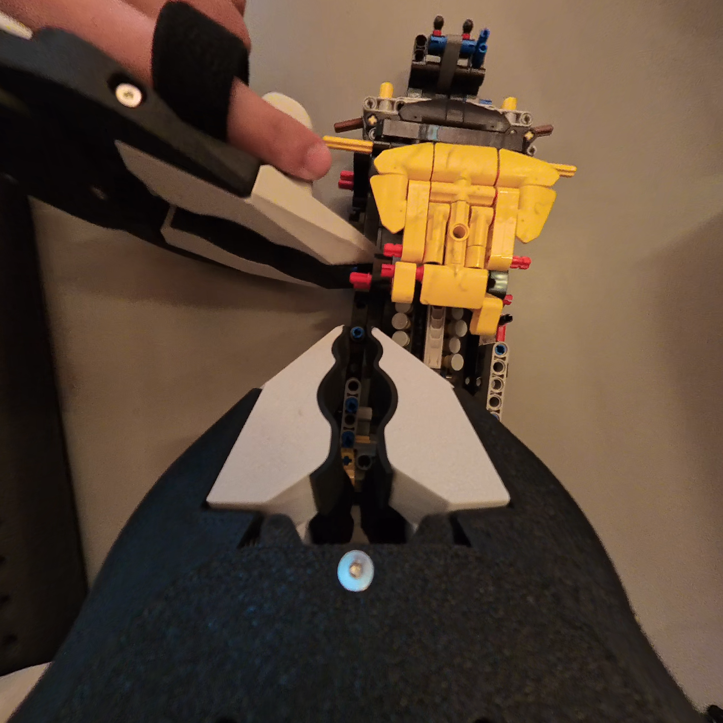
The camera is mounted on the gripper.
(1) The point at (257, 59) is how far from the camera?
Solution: 0.191 m
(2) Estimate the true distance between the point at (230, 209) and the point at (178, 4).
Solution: 0.052 m
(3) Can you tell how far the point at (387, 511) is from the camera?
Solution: 0.182 m
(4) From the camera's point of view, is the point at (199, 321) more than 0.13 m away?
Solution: Yep
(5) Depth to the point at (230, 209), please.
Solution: 0.115 m
